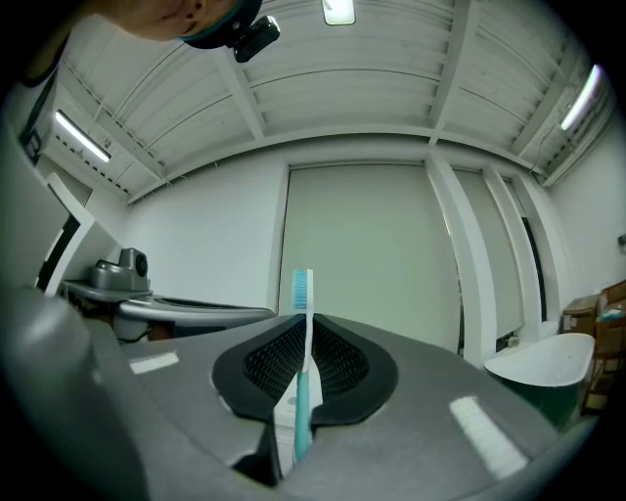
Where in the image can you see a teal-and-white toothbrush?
(304,377)

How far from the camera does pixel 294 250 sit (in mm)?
1241

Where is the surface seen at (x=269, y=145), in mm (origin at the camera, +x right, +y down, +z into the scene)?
(-528, -1244, 1566)

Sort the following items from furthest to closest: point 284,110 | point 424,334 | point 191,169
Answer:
point 191,169 > point 284,110 > point 424,334

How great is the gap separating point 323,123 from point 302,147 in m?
0.331

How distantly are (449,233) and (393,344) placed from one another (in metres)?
1.630

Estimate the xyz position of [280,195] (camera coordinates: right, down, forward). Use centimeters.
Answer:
(-29.9, -47.7, 130.7)

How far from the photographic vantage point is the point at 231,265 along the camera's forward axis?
3.620 feet

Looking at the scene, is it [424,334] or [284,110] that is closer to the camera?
[424,334]

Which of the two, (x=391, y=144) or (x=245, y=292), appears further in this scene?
(x=391, y=144)

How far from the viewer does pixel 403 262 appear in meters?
1.100

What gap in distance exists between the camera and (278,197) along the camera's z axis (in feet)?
4.164

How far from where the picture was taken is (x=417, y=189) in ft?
4.244

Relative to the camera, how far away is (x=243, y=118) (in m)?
1.241

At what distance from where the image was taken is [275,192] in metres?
1.279

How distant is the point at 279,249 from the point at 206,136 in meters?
1.754

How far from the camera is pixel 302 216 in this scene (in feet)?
4.404

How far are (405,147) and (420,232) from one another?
0.930 meters
